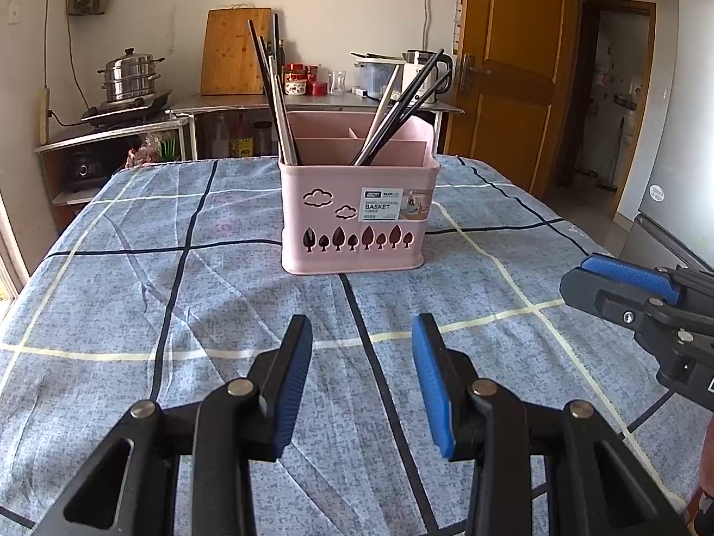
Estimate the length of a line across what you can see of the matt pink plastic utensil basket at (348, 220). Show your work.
Actual size ~ 16.8 cm
Opposite edges: (358, 112), (362, 271)
Apparent size = sqrt((362 - 358)**2 + (271 - 112)**2) = 159 px
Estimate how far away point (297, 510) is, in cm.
13.1
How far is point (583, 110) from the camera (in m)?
2.619
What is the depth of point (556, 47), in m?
1.355
